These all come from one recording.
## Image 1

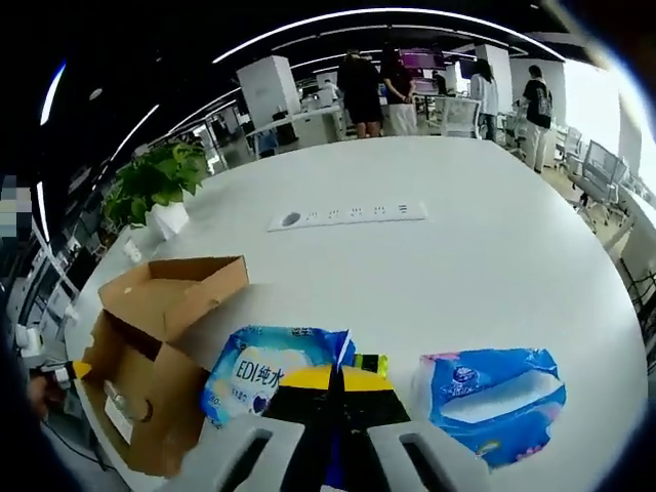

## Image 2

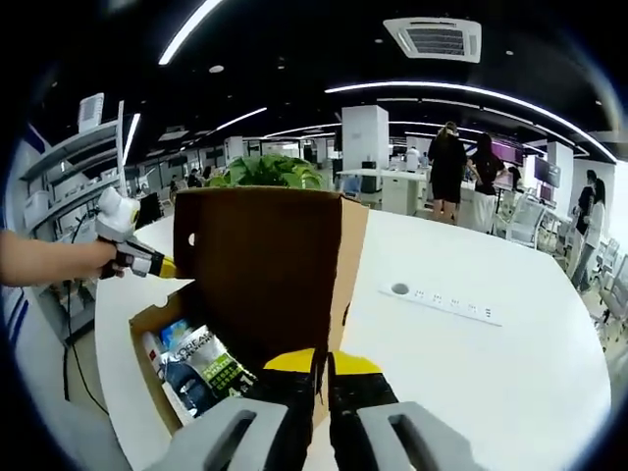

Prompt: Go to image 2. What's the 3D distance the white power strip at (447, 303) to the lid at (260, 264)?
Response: around 378 mm

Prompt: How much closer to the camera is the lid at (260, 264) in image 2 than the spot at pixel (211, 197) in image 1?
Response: 493 mm

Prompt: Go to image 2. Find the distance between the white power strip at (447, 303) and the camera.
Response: around 372 mm

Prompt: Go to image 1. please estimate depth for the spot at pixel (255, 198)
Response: around 566 mm

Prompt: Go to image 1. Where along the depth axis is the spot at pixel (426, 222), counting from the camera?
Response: around 336 mm

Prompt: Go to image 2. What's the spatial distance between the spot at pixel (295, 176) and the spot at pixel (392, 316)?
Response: around 448 mm

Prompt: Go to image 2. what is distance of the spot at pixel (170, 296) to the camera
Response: around 283 mm

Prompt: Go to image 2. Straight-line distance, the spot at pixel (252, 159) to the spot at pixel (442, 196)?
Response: around 2536 mm

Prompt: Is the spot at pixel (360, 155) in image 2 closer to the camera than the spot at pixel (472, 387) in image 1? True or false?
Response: false

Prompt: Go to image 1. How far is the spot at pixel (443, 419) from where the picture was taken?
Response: around 105 mm

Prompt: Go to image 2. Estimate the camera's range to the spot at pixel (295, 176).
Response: around 567 mm

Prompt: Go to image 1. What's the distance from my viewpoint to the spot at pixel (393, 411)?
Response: around 66 mm

